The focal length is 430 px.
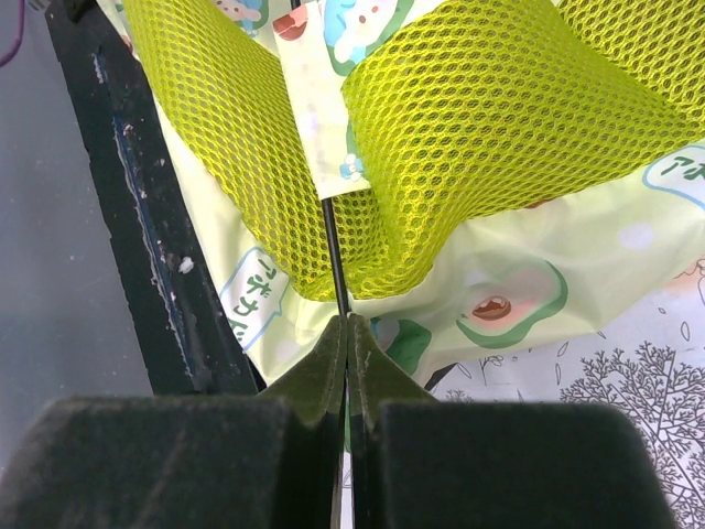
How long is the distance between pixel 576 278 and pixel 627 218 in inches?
1.12

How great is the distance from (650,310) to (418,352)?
0.10 metres

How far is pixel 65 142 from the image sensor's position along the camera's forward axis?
1.441 feet

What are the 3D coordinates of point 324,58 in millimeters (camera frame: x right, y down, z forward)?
(-11, -80, 163)

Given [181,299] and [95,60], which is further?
[95,60]

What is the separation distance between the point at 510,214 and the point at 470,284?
3.1 centimetres

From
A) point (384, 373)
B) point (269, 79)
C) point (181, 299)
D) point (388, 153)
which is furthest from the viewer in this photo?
point (181, 299)

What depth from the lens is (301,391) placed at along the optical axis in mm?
83

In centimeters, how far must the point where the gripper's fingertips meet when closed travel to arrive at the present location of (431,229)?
4.4

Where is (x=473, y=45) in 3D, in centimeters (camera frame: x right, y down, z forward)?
(4.1, -7.7, 14.8)

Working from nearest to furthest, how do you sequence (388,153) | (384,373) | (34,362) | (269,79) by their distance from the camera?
(384,373), (388,153), (269,79), (34,362)

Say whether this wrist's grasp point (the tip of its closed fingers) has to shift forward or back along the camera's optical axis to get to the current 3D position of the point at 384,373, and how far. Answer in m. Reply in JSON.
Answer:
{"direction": "back", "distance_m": 0.056}

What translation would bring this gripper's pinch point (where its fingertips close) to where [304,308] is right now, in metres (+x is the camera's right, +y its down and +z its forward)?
(-0.018, -0.004, 0.026)

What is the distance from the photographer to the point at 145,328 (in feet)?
1.22

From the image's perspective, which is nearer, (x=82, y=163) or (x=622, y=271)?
(x=622, y=271)

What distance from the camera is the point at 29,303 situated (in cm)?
49.9

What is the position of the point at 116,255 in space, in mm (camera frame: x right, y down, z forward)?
(-217, -13, 394)

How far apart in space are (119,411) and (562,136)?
0.542 feet

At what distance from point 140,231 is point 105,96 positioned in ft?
0.45

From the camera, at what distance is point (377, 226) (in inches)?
6.57

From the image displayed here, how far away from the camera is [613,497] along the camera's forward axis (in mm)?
30

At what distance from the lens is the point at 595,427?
33 millimetres

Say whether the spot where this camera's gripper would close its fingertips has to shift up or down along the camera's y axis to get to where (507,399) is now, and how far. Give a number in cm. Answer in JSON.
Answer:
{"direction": "down", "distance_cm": 4.6}

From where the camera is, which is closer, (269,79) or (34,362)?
(269,79)

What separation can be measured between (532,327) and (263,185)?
121mm

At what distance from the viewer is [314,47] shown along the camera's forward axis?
0.537 feet

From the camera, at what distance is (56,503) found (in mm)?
30
